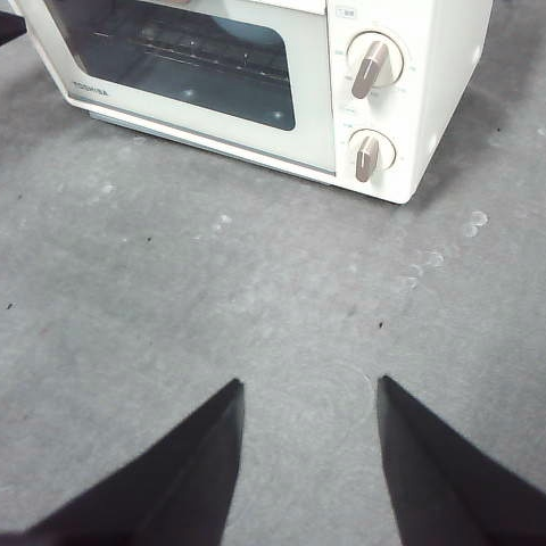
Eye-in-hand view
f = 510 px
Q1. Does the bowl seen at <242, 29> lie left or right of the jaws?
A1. Left

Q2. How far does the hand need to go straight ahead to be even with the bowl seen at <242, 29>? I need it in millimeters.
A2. 288 millimeters

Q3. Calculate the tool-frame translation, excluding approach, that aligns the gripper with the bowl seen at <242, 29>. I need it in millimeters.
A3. 45 millimeters to the left, then 100 millimeters up

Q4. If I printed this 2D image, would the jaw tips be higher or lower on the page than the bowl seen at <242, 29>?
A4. Lower

